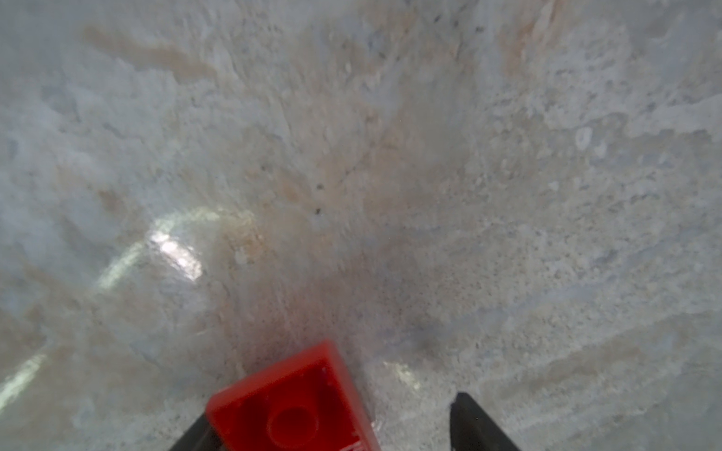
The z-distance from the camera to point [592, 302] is 0.115 m.
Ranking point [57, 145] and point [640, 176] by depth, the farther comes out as point [640, 176].
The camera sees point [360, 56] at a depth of 0.082 m.
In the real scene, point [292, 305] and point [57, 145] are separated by 0.071 m, point to point.
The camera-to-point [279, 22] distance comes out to 0.076 m.
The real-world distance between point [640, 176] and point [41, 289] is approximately 0.181 m.
